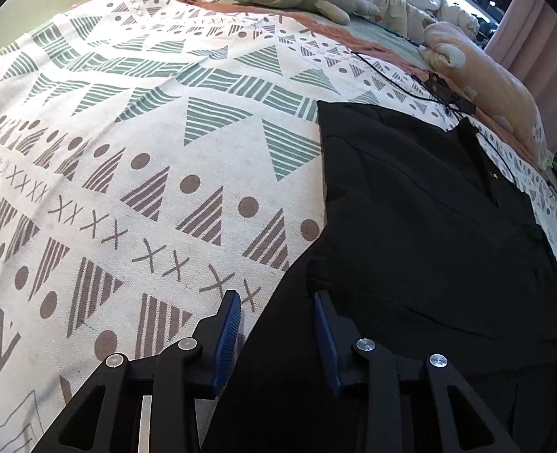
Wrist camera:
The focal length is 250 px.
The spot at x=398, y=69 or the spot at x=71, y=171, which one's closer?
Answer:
the spot at x=71, y=171
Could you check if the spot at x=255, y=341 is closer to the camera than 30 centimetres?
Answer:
yes
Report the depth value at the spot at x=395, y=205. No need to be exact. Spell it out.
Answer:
seventeen centimetres
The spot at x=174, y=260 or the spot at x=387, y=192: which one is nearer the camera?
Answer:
the spot at x=174, y=260
